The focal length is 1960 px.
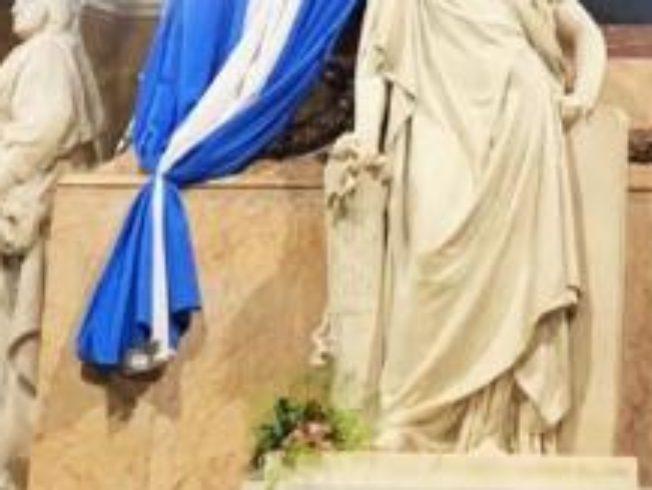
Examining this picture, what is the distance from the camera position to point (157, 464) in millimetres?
5695

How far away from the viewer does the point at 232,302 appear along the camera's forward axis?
585 centimetres

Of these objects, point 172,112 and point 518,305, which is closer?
point 518,305

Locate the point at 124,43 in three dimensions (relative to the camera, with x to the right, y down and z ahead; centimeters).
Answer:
(-141, -141, 1388)

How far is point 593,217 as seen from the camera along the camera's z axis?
5265 mm

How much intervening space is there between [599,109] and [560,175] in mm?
408

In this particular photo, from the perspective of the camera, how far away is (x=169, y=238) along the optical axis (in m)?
5.69

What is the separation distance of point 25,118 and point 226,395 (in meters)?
2.26

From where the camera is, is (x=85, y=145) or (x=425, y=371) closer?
(x=425, y=371)

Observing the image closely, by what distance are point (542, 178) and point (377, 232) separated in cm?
48

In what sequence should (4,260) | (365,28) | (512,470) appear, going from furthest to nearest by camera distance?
1. (4,260)
2. (365,28)
3. (512,470)

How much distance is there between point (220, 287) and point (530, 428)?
1.29 meters

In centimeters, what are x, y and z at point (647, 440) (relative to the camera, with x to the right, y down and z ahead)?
(93, 57, 563)

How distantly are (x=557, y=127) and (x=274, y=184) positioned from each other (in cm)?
108

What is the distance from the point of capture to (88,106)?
790 cm

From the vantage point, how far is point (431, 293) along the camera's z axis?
4996mm

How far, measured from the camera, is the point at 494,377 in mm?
4903

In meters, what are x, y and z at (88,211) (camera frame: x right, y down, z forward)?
(-0.72, -0.10, 5.97)

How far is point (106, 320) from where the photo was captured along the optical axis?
565cm

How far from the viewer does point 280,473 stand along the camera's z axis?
4712 mm

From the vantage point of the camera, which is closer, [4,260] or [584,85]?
[584,85]

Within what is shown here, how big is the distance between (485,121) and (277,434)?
3.33ft

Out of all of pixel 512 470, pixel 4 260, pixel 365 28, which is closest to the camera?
pixel 512 470
